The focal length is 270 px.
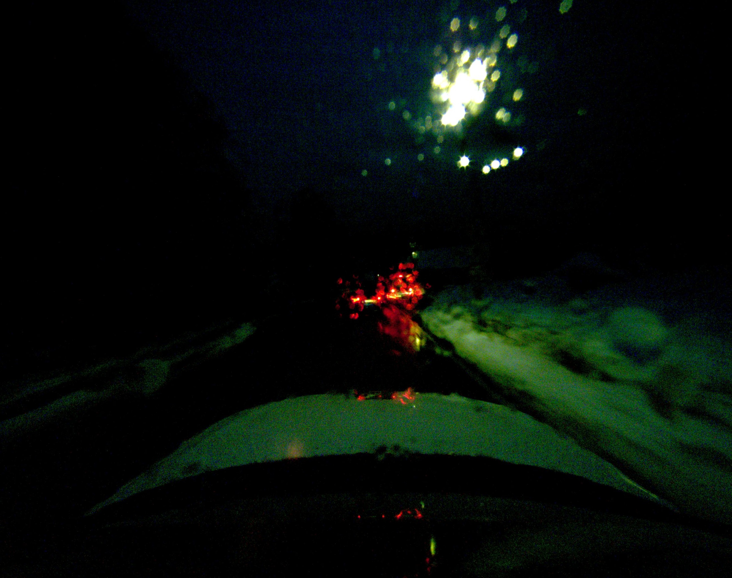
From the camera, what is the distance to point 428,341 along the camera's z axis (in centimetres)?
742

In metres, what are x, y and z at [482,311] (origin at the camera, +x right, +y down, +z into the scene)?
(4.19, 0.91, 10.35)

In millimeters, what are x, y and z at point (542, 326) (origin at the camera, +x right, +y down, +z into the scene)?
(4320, 982, 6911)

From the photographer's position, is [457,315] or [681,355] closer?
[681,355]

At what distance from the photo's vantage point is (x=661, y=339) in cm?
515

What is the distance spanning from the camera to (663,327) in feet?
19.8

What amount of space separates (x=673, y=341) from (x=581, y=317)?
3.13m

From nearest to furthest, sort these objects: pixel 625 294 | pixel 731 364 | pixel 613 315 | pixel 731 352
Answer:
pixel 731 364
pixel 731 352
pixel 613 315
pixel 625 294

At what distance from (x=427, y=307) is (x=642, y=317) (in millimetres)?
10930

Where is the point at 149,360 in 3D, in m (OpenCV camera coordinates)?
(-5.59, 1.83, 6.91)

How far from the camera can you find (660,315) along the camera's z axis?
24.4 feet

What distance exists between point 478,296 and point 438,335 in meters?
11.0

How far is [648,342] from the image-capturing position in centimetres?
511

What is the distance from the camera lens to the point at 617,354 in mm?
4542

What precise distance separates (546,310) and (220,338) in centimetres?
1180

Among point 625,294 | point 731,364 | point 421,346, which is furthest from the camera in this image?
point 625,294

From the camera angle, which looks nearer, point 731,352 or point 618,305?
point 731,352

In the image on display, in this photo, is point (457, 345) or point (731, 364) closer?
point (731, 364)

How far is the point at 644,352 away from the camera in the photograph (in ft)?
14.9

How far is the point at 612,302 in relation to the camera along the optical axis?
9834mm

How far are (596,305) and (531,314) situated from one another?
2.46 meters

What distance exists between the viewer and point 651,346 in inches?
194

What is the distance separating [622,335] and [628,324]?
1.39 metres
